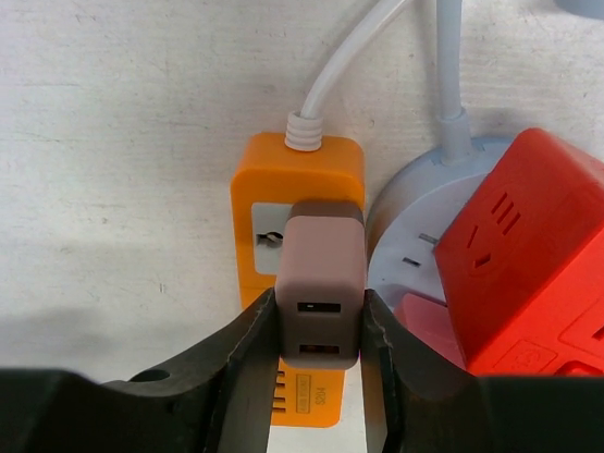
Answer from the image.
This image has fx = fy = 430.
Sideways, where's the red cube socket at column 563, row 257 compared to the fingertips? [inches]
Right by 2.3 inches.
